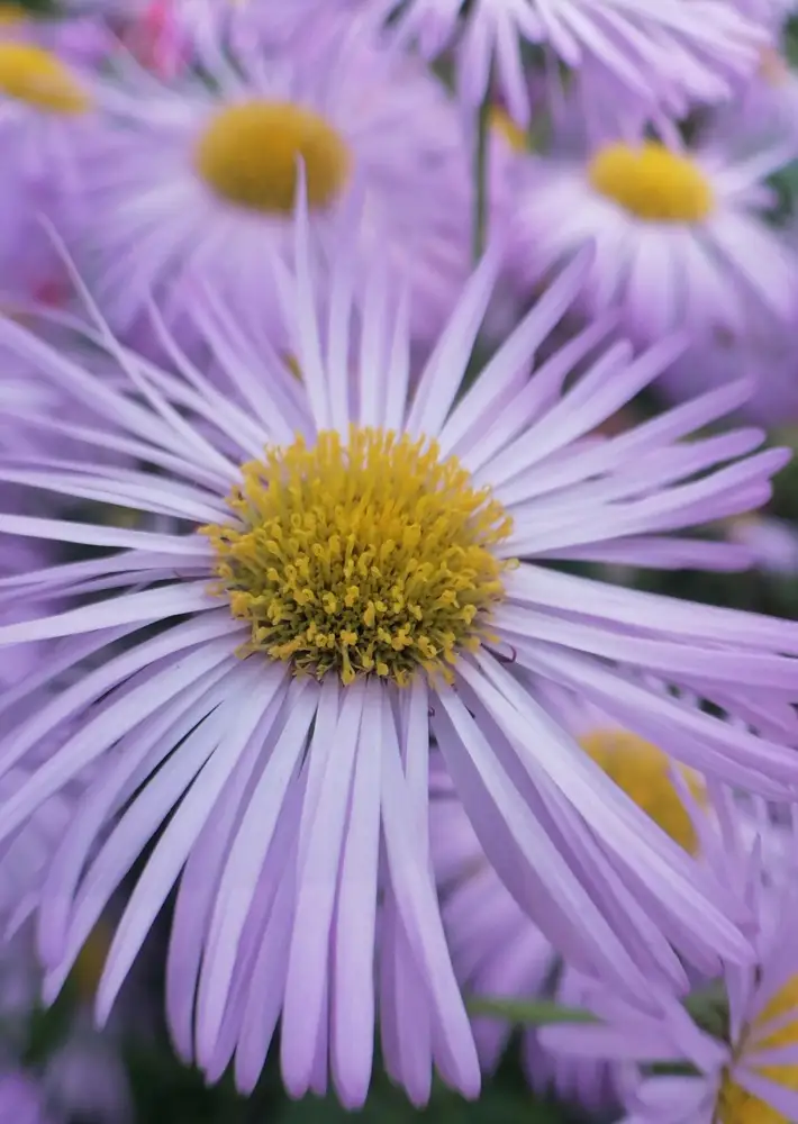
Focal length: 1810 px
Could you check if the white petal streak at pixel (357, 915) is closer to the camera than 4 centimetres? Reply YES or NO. NO.
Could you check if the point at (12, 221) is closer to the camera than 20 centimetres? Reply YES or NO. YES.
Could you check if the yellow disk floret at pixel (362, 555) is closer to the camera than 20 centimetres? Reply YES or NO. YES.
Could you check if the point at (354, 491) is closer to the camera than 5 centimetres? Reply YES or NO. NO.
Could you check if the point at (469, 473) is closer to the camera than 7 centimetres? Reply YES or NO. NO.
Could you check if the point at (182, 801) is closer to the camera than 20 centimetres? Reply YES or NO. YES.
